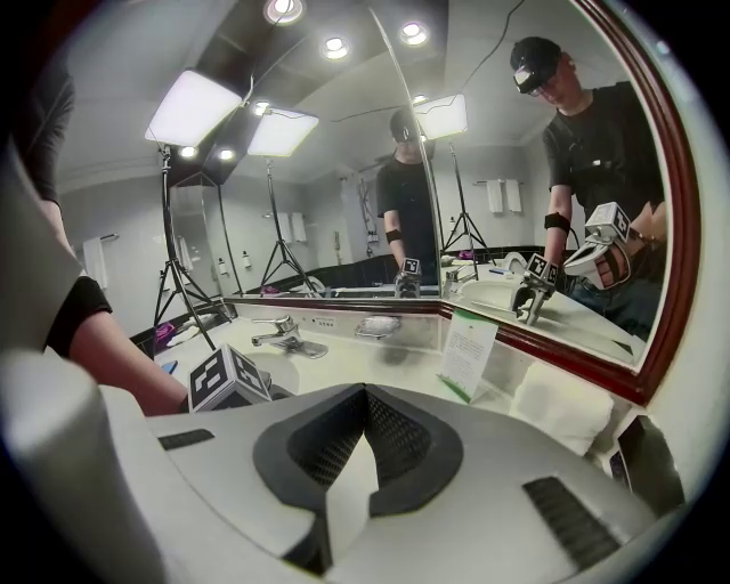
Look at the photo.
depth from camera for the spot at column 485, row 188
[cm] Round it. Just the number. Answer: 156
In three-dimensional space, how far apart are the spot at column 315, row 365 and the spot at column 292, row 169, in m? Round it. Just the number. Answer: 2.31
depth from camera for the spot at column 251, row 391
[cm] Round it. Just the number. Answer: 14
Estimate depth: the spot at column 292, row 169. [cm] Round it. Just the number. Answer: 174
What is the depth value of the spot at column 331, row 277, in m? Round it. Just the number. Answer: 2.34
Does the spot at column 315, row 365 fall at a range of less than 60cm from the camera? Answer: yes
